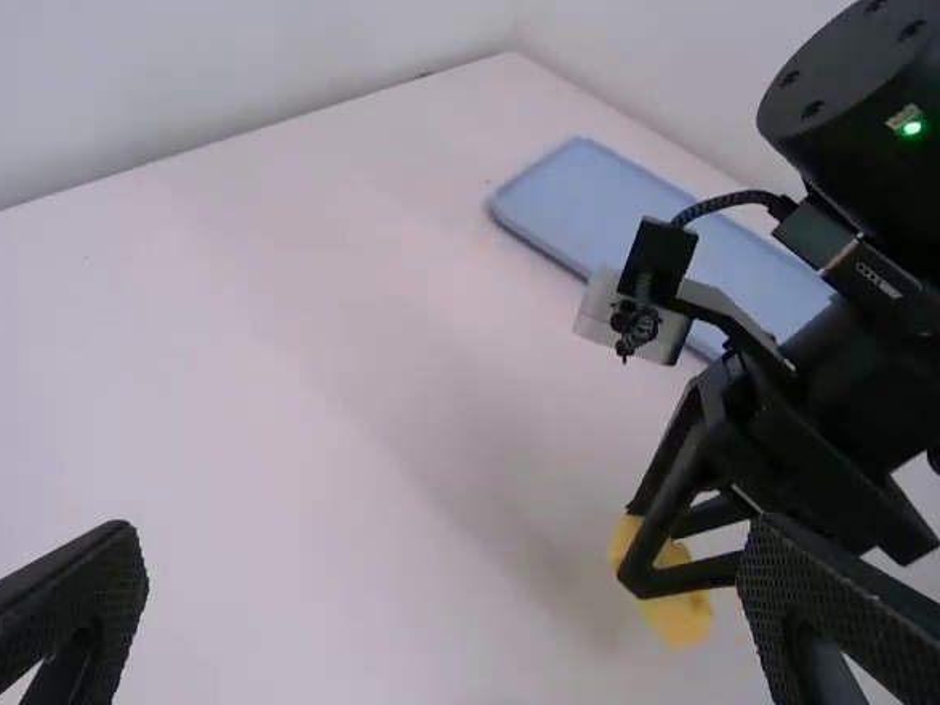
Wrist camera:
[INFO] axial distance tip to the yellow block located at (681, 617): 11 cm
[INFO] the yellow block located at (681, 617) lateral offset: 10 cm to the right
[INFO] gripper-frame up/down to the yellow block located at (681, 617): 15 cm down
